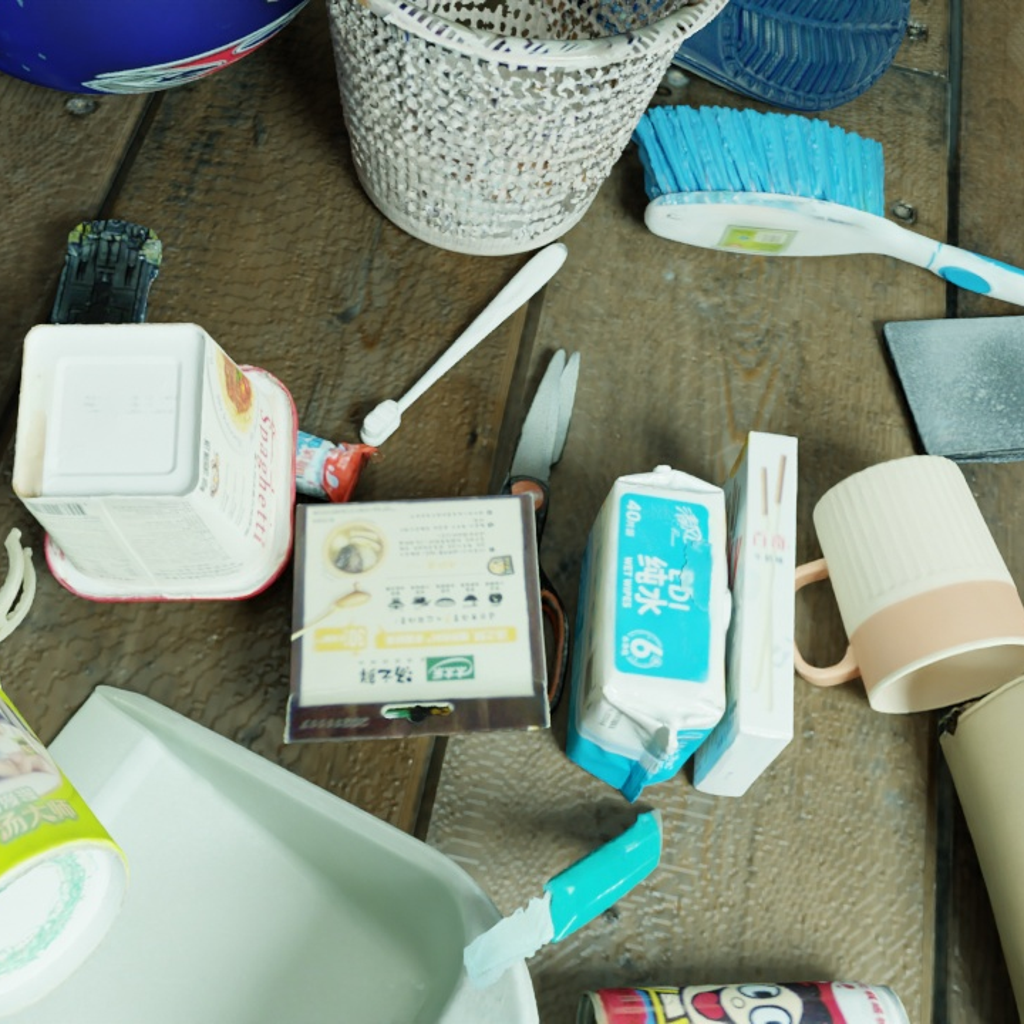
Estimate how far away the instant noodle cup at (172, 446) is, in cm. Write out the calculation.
Edge pixels: (14, 460), (295, 460)
True size ~ 12.5 cm
Size in the image = 295 - 14 = 281 px
Focal length ~ 1310 px
Distance from the camera = focal length * true size / size in the image = 1310 * 12.5 / 281 = 58.3 cm
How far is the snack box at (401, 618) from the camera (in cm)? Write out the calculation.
Edge pixels: (290, 620), (543, 620)
True size ~ 11.5 cm
Size in the image = 543 - 290 = 253 px
Distance from the camera = focal length * true size / size in the image = 1310 * 11.5 / 253 = 59.5 cm
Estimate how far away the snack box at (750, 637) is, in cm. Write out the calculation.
Edge pixels: (777, 435), (738, 796)
True size ~ 17.5 cm
Size in the image = sqrt((777 - 738)**2 + (796 - 435)**2) = 363 px
Distance from the camera = focal length * true size / size in the image = 1310 * 17.5 / 363 = 63.2 cm
